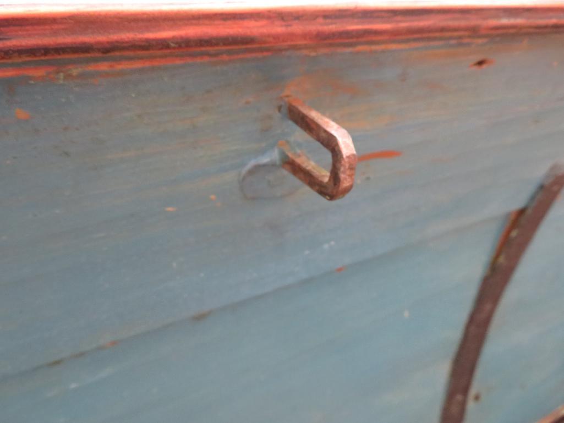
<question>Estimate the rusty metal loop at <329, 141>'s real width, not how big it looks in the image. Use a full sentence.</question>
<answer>The width across the rusty metal loop at <329, 141> works out to 27 millimeters.</answer>
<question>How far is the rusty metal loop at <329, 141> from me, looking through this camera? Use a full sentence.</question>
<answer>Along the camera's viewing axis, the rusty metal loop at <329, 141> is 272 millimeters out.</answer>
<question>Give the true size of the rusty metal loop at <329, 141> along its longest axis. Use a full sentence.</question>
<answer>Taking its longest dimension, the rusty metal loop at <329, 141> measures about 43 millimeters.</answer>
